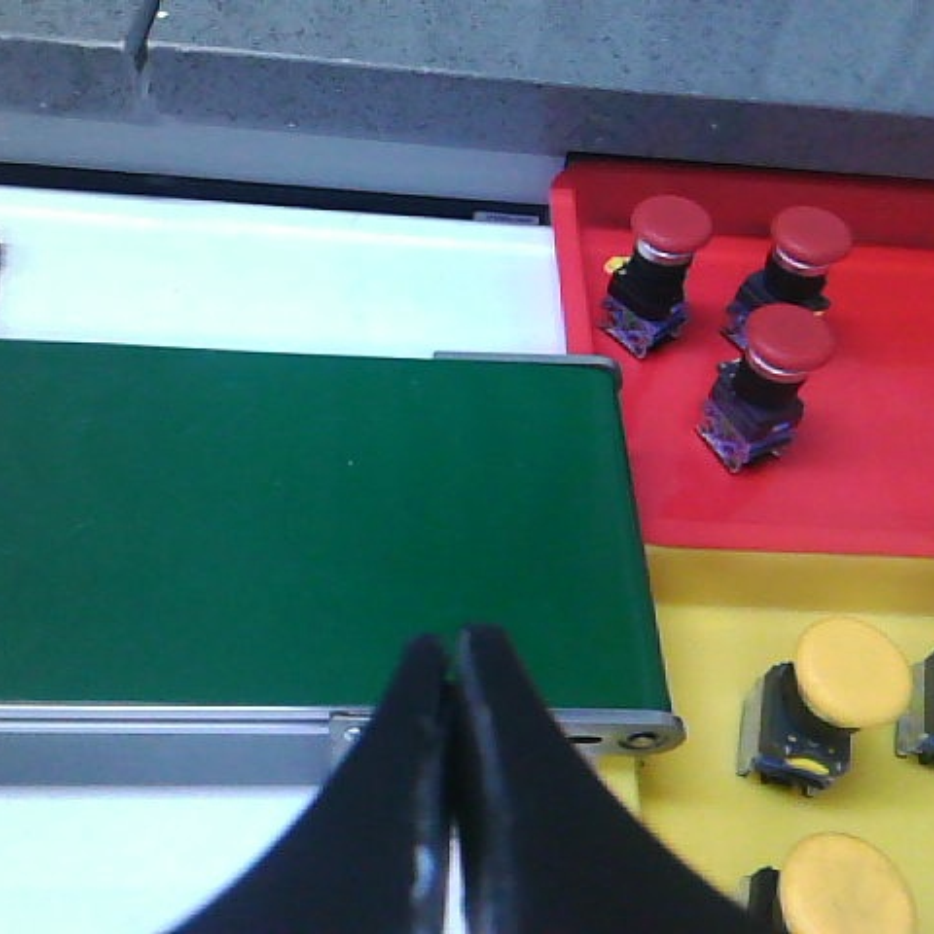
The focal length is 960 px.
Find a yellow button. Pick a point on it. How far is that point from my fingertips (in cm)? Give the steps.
Where the fingertips would meet: at (473, 707), depth ≈ 11.7 cm
Yellow button: at (855, 682), depth ≈ 30.9 cm
Ahead = object depth − fingertip depth = 30.9 − 11.7 = 19.2 cm
Right of the fingertips ≈ 12.7 cm
Down from the fingertips ≈ 4.4 cm
Straight-line distance = √(ahead² + right² + down²) = √(19.2² + 12.7² + 4.4²) = 23.4 cm
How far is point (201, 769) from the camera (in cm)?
33.4
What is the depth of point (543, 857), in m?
0.068
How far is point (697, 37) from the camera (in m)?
0.515
